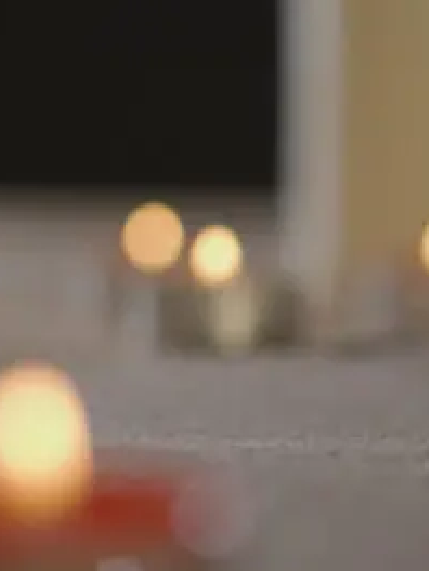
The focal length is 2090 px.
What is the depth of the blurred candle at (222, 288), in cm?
52.4
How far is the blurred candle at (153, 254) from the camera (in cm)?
54.9
